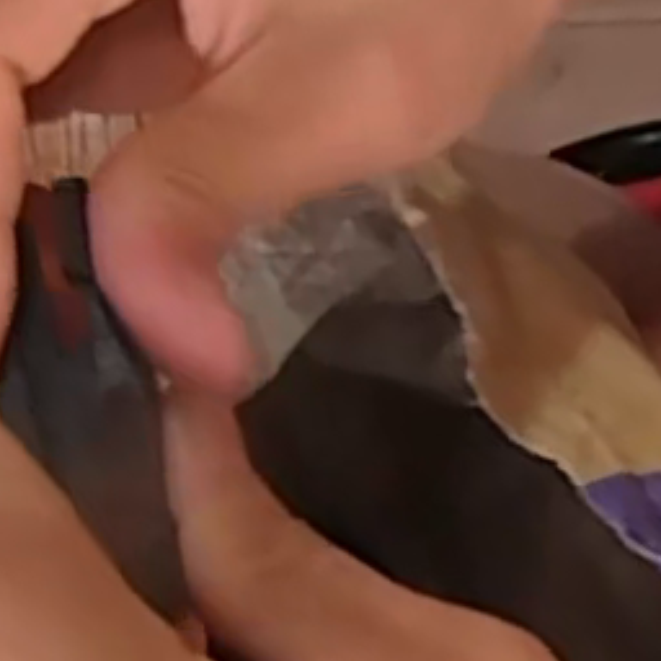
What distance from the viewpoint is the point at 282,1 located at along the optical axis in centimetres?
19.0

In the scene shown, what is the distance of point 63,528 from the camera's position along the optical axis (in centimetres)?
16.1

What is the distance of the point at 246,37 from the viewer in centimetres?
19.4

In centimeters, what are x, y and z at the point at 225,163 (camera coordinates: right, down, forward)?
(-1.3, -2.1, 19.0)

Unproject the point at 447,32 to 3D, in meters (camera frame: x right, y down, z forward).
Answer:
(0.015, -0.039, 0.202)

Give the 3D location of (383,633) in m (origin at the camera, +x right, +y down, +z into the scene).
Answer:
(0.006, 0.034, 0.168)

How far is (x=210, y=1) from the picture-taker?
0.189 meters

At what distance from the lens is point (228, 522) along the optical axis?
176 millimetres

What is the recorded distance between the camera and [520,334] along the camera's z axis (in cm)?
33.4

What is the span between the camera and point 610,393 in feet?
1.076

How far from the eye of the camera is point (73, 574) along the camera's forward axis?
156 millimetres

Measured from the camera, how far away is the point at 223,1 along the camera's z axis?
189 mm
